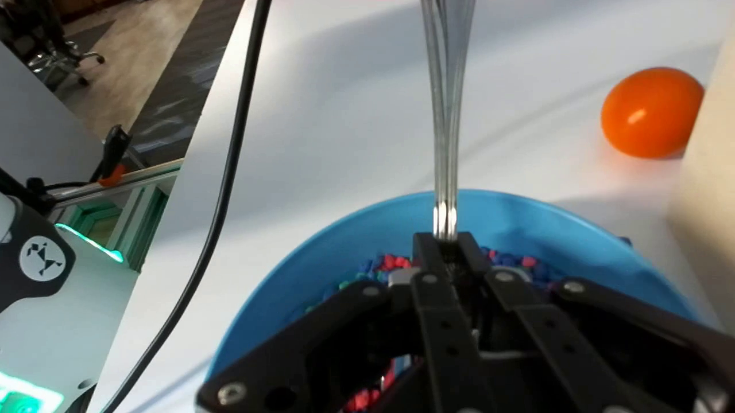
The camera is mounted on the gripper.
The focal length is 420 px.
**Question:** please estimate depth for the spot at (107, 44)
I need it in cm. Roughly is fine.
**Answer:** 409

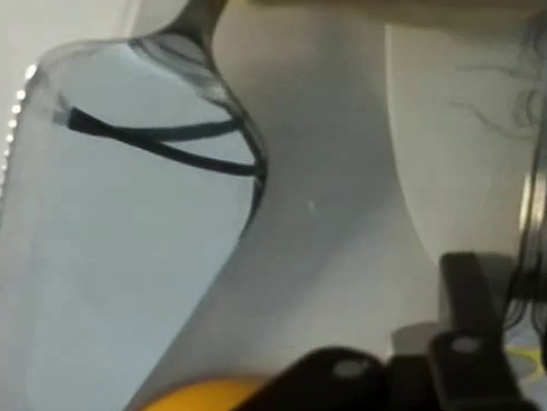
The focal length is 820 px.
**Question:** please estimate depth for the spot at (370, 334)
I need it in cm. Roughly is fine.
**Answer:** 19

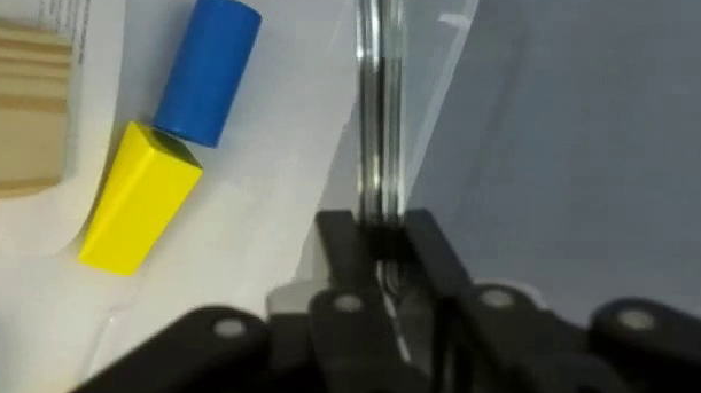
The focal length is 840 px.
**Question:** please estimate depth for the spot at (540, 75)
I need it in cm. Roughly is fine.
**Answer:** 42

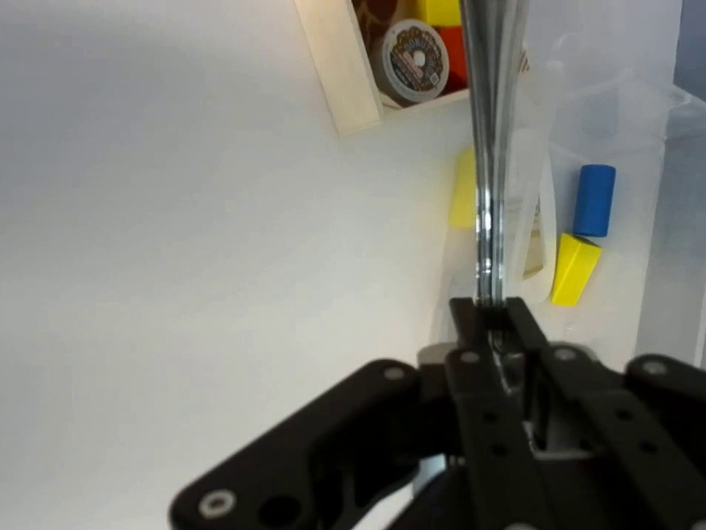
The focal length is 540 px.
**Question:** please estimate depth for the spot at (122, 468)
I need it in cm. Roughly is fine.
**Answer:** 34

